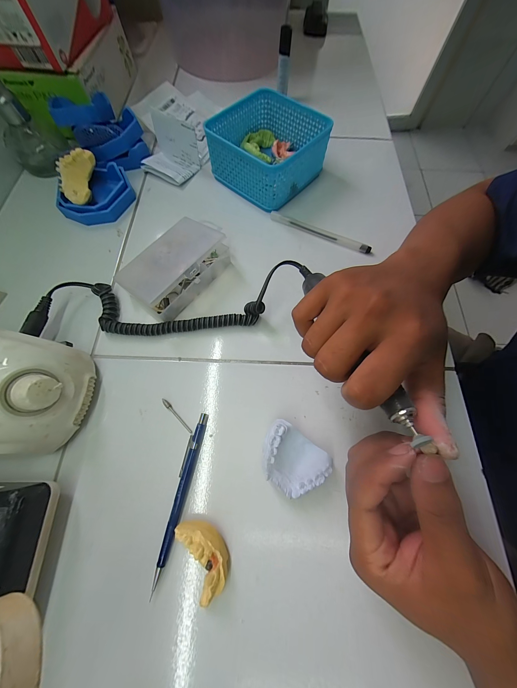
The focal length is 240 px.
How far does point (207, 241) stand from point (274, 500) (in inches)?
10.99

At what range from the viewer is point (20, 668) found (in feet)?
0.30

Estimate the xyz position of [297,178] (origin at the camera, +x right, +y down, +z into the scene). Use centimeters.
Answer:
(5.3, -22.7, 32.2)

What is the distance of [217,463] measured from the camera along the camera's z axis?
0.22 m

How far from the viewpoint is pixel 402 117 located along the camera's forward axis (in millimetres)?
1516

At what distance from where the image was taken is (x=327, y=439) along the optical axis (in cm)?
22.9

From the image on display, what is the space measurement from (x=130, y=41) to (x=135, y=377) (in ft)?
2.26

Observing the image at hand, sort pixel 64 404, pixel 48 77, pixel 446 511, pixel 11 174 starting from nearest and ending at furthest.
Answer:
pixel 446 511 < pixel 64 404 < pixel 48 77 < pixel 11 174

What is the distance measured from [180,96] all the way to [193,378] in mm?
458

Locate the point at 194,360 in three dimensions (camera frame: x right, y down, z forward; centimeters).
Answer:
(-7.0, 1.9, 26.1)

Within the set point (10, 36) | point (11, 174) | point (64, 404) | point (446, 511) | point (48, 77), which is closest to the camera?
point (446, 511)

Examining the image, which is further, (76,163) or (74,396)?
(76,163)

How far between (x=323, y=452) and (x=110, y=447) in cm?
20.0

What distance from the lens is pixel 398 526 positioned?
0.16m

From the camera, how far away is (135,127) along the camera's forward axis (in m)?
0.34

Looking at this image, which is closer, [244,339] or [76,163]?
[244,339]

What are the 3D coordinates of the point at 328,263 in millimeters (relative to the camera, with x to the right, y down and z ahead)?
(95, -110, 321)

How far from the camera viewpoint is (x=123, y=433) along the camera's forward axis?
230 mm

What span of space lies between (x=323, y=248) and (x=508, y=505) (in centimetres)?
38.7

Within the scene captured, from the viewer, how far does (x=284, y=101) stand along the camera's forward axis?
328mm

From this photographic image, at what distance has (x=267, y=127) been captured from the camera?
0.37 m

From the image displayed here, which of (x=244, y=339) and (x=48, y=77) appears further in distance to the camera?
(x=48, y=77)

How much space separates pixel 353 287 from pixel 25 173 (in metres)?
0.50
